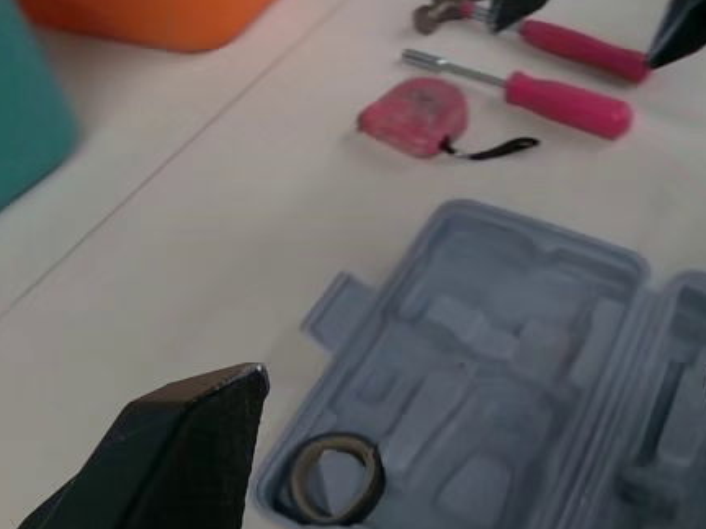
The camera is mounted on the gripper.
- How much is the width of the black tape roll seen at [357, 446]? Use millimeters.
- 41 mm
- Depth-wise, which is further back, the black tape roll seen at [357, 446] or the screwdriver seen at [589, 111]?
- the screwdriver
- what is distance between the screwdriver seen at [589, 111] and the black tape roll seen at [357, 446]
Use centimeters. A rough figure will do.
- 26 cm
